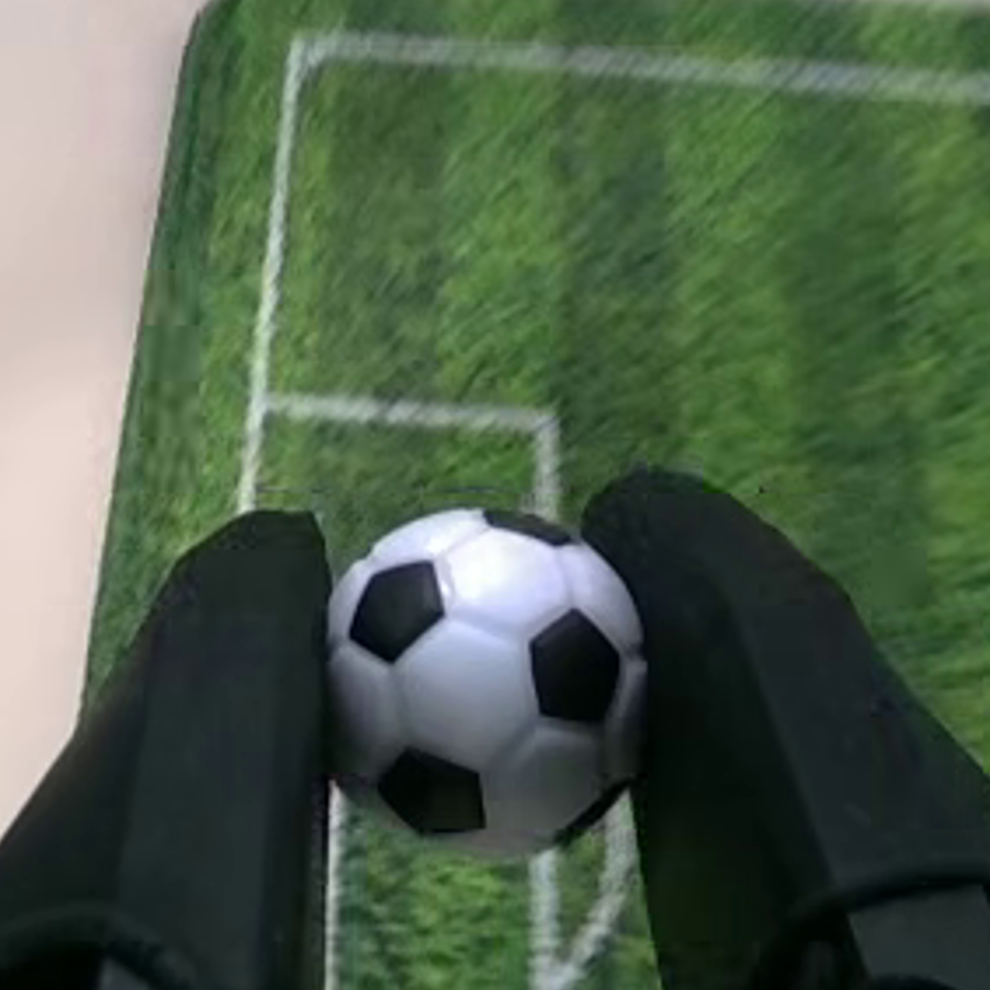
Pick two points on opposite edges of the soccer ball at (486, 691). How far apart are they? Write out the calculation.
True size ≈ 2.1 cm
Endpoints: (486, 512), (486, 855)
Size in the image = 855 − 512 = 343 px
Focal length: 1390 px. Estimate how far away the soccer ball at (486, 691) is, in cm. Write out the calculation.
Distance = focal length × true size / size in the image = 1390 × 2.1 / 343 = 8.5 cm
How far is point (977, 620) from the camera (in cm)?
13.6
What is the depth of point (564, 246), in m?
0.152
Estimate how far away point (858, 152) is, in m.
0.159
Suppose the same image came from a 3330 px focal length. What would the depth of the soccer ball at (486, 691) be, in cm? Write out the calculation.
Distance = focal length × true size / size in the image = 3330 × 2.1 / 343 = 20.4 cm
